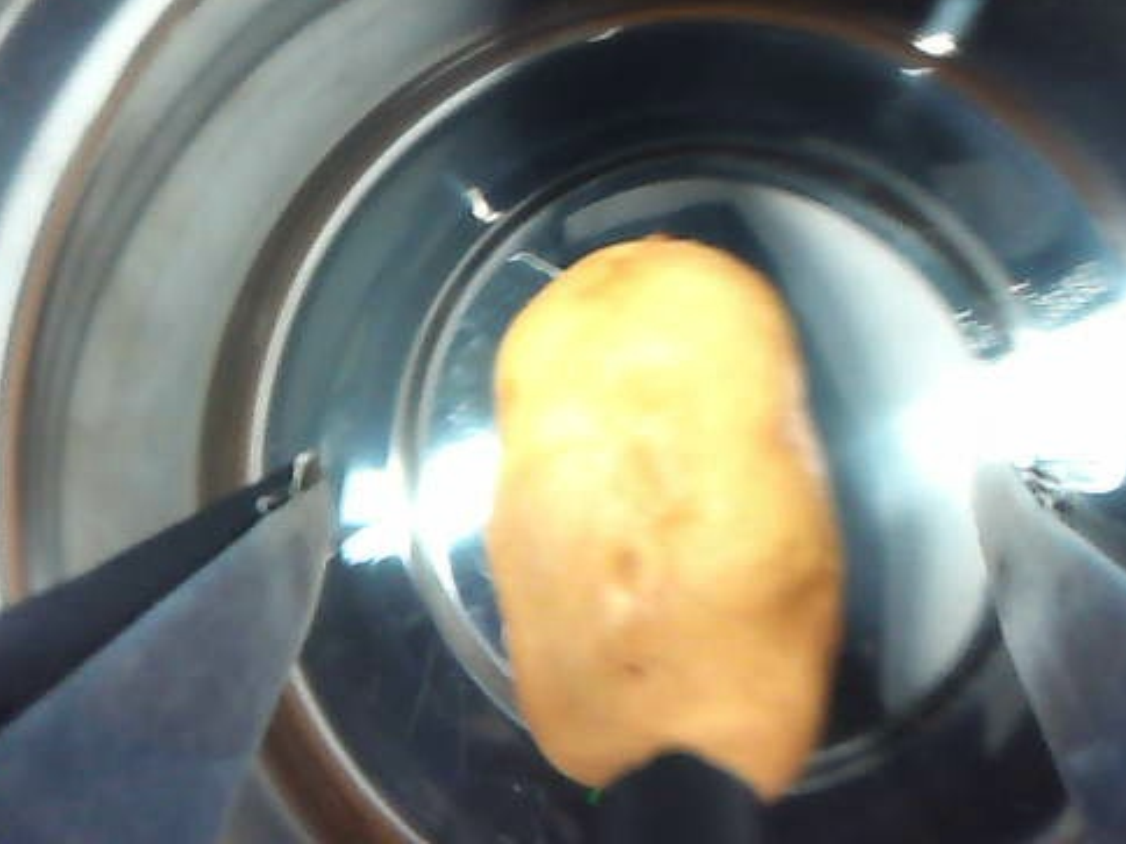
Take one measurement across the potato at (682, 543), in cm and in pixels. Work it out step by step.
Physical size ≈ 3.8 cm
Endpoints: (495, 578), (833, 515)
Size in pixels = sqrt((833 - 495)^2 + (578 - 515)^2) = 344 px
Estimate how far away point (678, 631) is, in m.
0.10
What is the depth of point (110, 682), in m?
0.07
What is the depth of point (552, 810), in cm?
8.6
